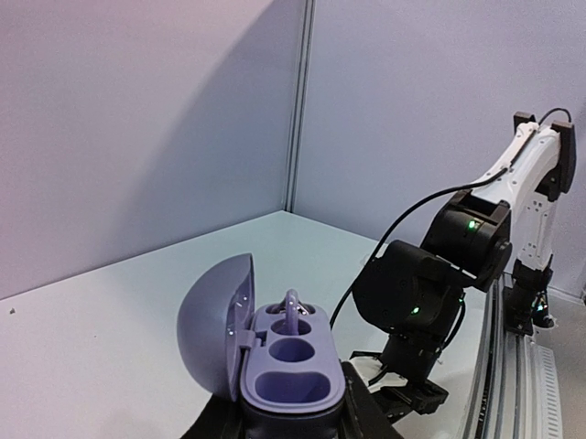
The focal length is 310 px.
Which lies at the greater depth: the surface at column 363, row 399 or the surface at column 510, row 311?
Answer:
surface at column 510, row 311
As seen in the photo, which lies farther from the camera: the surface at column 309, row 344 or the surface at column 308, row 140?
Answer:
surface at column 308, row 140
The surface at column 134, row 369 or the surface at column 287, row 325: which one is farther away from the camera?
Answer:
surface at column 134, row 369
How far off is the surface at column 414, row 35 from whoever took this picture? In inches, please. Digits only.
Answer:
29.4
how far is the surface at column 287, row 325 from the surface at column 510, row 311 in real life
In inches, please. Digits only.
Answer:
26.5
